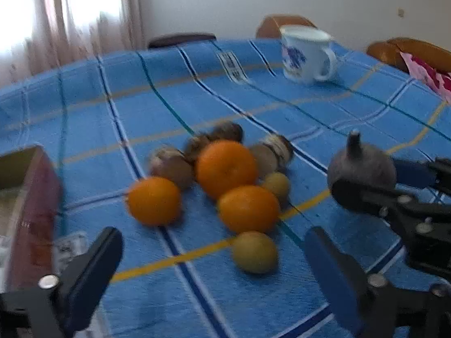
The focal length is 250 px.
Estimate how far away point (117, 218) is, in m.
0.181
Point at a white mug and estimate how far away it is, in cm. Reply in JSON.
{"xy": [309, 58], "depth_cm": 39.4}
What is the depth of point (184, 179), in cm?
19.4
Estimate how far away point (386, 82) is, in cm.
34.8
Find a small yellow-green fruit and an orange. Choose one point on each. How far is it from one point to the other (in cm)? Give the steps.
Small yellow-green fruit: pixel (255, 253), depth ~ 13.4 cm
Orange: pixel (225, 165), depth ~ 17.7 cm
Difference in the image plane ~ 5.2 cm
Depth difference = 17.7 - 13.4 = 4.3 cm
Total distance = sqrt(difference in the image plane**2 + depth difference**2) = sqrt(5.2**2 + 4.3**2) = 6.7 cm
